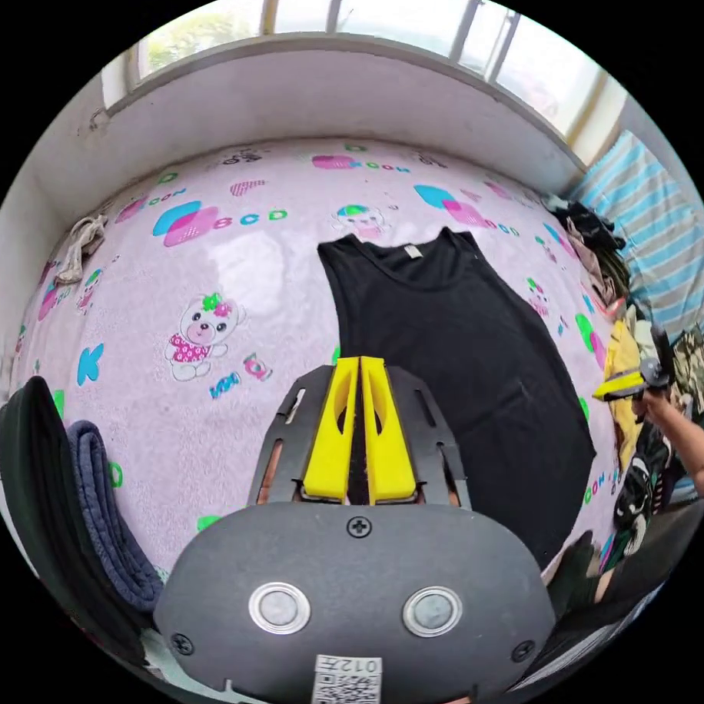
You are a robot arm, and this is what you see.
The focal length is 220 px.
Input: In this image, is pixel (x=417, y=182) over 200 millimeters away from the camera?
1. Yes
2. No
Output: 1
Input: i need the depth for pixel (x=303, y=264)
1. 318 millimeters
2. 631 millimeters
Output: 1
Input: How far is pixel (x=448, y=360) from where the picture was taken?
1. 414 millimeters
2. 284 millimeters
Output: 2
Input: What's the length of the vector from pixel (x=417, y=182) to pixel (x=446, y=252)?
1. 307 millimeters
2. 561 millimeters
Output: 1
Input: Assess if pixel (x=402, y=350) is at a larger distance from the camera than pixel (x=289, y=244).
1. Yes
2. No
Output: 2
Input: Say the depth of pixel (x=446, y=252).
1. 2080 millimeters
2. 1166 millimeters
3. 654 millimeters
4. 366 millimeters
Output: 4
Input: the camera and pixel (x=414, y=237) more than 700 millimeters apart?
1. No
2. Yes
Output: 1
